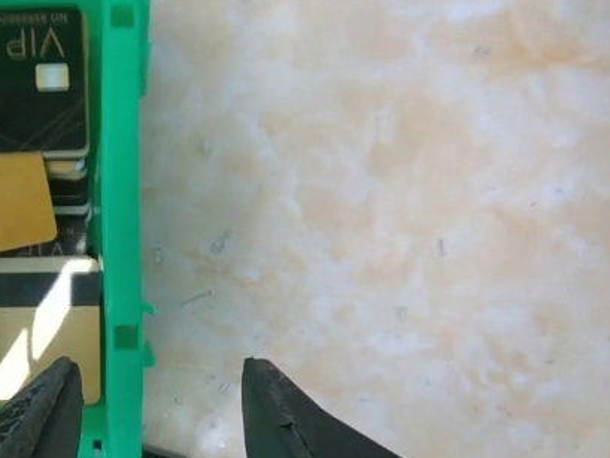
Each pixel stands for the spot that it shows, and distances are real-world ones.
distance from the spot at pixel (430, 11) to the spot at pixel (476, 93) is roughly 0.04 m
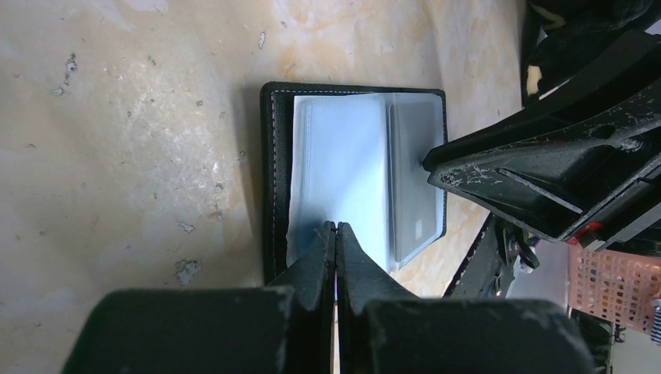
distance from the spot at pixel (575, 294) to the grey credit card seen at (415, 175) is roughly 0.82 m
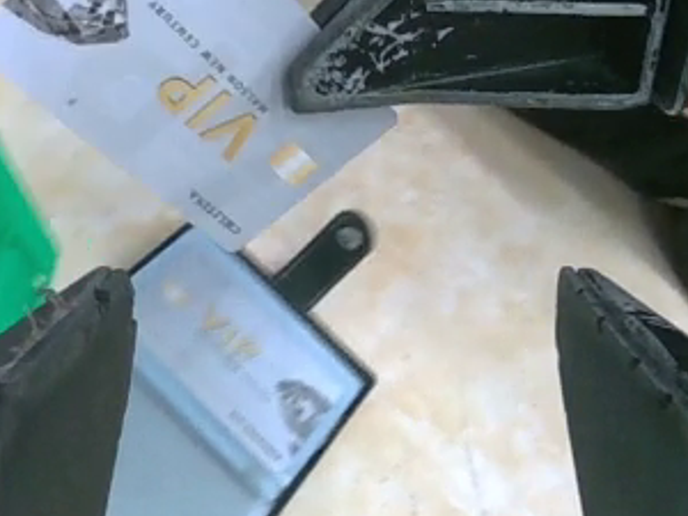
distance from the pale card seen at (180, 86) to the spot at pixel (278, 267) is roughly 0.23 m
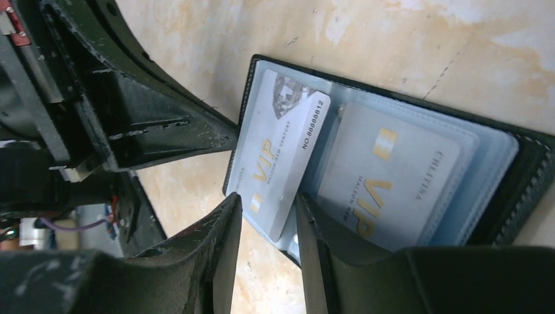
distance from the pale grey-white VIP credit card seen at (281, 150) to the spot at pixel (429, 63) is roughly 0.08 m
